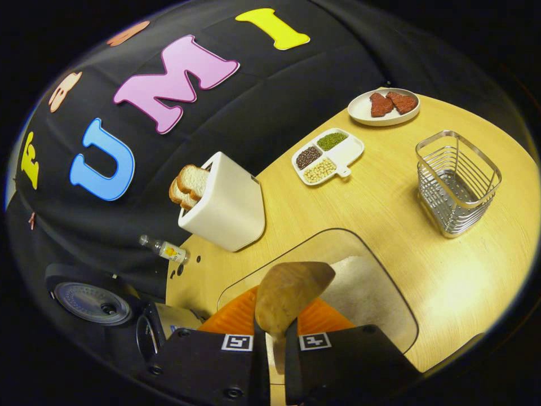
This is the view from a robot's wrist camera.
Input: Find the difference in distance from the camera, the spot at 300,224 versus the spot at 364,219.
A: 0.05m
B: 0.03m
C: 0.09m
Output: C: 0.09m
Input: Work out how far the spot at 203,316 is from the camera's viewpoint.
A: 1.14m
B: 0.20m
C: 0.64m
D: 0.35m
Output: D: 0.35m
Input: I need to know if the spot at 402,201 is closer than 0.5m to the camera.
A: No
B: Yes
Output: B: Yes
